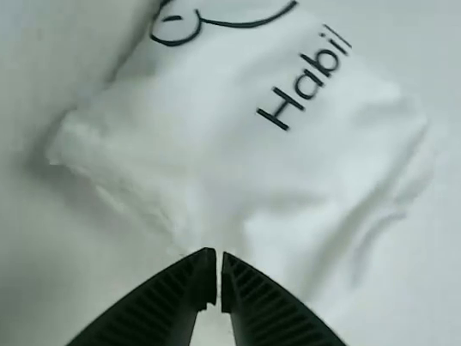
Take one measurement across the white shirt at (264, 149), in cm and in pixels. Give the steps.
Actual size ≈ 17.3 cm
Opposite edges: (131, 51), (378, 234)
Size in pixels = √((378 − 131)² + (234 − 51)²) = 307 px
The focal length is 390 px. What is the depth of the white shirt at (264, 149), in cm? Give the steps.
Distance from the camera = focal length × actual size / size in pixels = 390 × 17.3 / 307 = 22.0 cm
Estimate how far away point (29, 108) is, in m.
0.214
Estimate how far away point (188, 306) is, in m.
0.109
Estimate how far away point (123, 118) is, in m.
0.201
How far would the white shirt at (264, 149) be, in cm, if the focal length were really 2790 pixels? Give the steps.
Distance from the camera = focal length × actual size / size in pixels = 2790 × 17.3 / 307 = 157.2 cm
